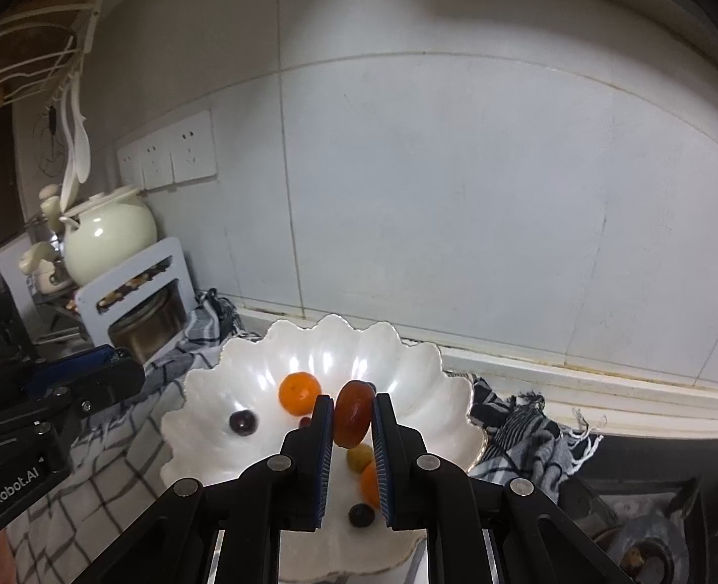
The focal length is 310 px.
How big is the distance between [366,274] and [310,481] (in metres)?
0.288

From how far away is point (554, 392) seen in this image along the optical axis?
0.308 m

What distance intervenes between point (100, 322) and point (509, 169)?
46.6 cm

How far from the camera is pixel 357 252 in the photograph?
340 millimetres

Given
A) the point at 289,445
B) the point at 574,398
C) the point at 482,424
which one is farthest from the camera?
the point at 574,398

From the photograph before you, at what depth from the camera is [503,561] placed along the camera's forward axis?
0.045 m

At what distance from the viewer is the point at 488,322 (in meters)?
0.321

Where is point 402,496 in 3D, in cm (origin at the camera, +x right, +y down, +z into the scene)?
(1.2, 5.2, 6.7)

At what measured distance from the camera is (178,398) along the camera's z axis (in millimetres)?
323

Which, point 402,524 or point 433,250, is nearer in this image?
point 402,524

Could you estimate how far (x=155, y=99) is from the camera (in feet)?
1.050

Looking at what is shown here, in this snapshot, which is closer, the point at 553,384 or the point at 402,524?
the point at 402,524

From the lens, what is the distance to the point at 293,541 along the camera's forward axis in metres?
0.183

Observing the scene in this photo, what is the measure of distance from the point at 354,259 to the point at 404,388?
15.1 cm

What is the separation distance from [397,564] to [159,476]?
253mm

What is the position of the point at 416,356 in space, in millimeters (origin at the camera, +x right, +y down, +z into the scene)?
(61, 68, 321)

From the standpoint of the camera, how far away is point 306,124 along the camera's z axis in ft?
0.945

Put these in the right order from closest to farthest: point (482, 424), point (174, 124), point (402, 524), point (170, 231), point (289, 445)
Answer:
1. point (402, 524)
2. point (289, 445)
3. point (482, 424)
4. point (174, 124)
5. point (170, 231)

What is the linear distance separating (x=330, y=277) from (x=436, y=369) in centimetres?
16.2

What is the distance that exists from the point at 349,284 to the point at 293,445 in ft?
0.933

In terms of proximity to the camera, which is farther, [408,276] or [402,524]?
[408,276]

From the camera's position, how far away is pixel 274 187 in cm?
33.5

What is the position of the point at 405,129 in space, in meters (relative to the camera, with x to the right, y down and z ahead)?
(0.043, -0.152, 0.260)
